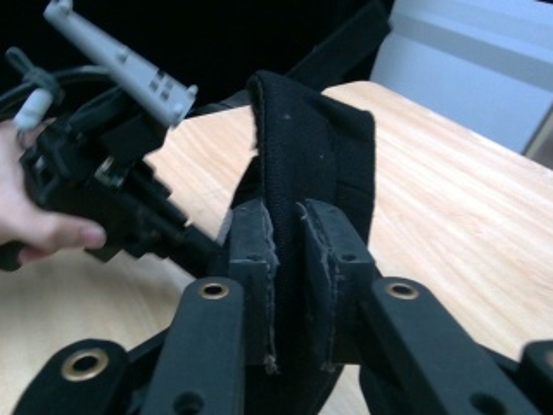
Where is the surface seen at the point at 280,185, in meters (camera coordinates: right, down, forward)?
(0.001, -0.006, 0.107)

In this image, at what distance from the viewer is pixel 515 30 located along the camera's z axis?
4.003 feet

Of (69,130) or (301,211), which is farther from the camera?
(69,130)

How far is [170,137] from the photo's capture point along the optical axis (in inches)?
16.92

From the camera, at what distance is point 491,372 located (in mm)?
50

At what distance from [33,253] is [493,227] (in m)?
0.384

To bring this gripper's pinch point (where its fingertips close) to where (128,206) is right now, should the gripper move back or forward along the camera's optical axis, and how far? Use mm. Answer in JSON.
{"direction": "forward", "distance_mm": 89}

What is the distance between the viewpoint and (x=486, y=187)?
0.423 metres

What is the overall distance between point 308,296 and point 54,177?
0.502 ft

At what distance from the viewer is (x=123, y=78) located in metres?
0.172

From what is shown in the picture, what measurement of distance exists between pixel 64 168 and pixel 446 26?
1.496 metres

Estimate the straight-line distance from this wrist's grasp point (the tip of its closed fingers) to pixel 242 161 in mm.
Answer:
304

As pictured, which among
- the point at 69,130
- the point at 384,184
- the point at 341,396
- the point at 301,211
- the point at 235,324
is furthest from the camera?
the point at 384,184

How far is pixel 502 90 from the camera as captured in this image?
1298 millimetres

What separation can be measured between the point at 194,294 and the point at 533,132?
1510 millimetres

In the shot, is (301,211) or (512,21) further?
(512,21)

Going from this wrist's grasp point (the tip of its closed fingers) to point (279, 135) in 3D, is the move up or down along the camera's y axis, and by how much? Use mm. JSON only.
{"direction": "up", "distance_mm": 28}

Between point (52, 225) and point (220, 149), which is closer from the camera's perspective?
point (52, 225)

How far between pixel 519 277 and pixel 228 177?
0.272 m

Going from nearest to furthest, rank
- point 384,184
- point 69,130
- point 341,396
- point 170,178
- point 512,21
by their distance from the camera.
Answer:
point 69,130 < point 341,396 < point 170,178 < point 384,184 < point 512,21

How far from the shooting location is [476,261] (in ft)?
1.086

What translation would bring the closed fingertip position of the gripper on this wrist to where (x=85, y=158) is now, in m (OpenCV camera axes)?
(-0.099, -0.032, 0.074)

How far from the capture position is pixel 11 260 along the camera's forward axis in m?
0.216

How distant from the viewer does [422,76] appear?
1.466 metres

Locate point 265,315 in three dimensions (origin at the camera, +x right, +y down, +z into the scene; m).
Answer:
(-0.002, 0.023, 0.079)

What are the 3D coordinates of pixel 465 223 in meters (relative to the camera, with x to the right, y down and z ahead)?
(0.180, 0.016, 0.371)

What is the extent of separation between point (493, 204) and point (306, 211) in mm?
364
